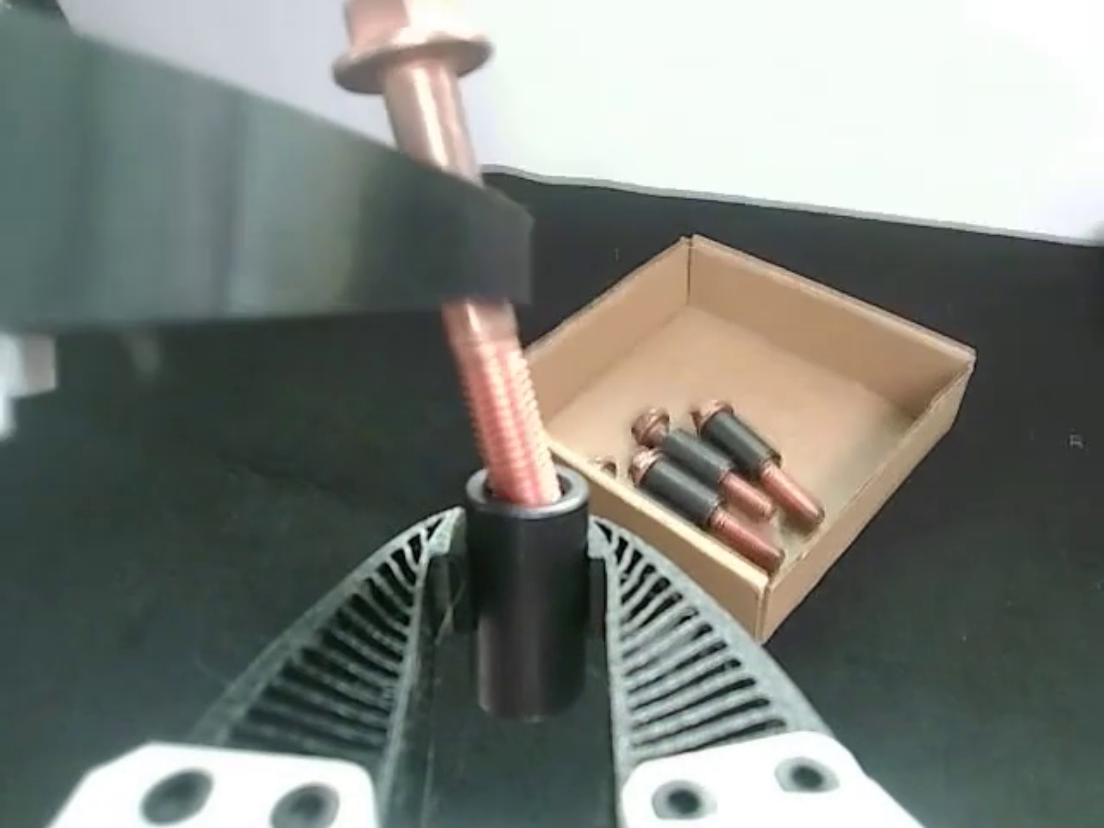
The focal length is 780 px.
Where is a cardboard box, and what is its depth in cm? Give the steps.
Location: (897, 370)
Opposite edges: (614, 287), (877, 510)
Apparent span = sqrt((877 - 614)^2 + (510 - 287)^2) = 345 px
True span: about 17.1 cm
Depth = focal length * true span / apparent span = 780 * 17.1 / 345 = 38.7 cm
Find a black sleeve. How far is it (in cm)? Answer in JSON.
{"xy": [526, 595], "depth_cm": 11.9}
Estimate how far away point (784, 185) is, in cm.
51.8
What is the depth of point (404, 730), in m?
0.086
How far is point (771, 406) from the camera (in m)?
0.398
